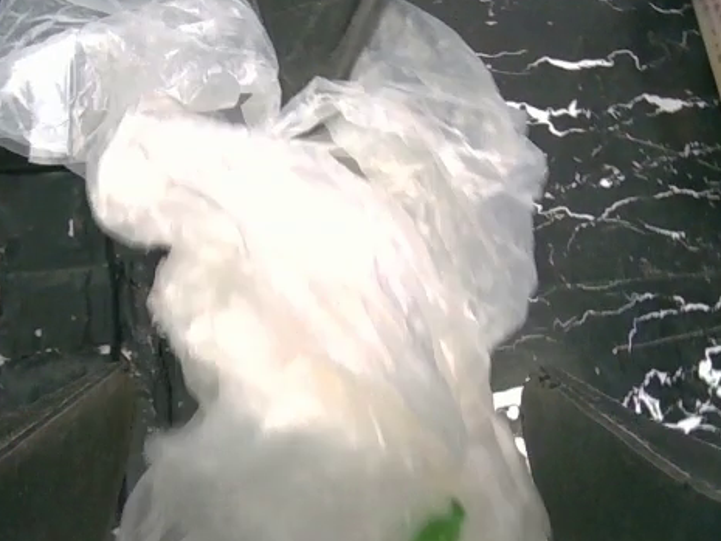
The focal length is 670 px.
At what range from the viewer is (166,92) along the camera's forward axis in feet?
0.458

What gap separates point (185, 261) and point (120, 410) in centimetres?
3.9

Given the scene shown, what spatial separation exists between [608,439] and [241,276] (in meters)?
0.065

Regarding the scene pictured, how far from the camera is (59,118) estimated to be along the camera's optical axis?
0.144 metres

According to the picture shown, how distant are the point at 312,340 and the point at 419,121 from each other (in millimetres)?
63

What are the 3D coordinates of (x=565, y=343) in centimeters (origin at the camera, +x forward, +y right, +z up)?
(40.5, 12.2, -4.4)

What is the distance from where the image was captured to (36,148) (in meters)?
0.145

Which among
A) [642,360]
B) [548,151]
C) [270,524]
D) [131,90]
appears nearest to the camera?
[270,524]

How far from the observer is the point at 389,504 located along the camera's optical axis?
0.113 m

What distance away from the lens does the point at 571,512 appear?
117 mm

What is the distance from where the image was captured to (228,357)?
0.112 m

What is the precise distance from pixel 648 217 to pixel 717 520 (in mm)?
404

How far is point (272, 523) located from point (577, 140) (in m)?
0.403

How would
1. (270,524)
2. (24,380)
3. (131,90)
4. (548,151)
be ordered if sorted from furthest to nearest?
1. (548,151)
2. (24,380)
3. (131,90)
4. (270,524)

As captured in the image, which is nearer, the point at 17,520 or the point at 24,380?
the point at 17,520

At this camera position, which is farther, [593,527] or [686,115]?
[686,115]

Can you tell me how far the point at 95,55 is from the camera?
0.144m

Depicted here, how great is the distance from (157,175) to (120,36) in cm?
4.3

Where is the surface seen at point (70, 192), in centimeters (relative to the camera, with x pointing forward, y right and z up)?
(39.4, -17.3, 4.6)

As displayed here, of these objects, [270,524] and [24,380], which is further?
[24,380]

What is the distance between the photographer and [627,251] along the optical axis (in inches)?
17.06

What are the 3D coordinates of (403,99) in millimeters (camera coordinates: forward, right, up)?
(155, 10, 39)

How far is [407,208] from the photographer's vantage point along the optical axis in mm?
139
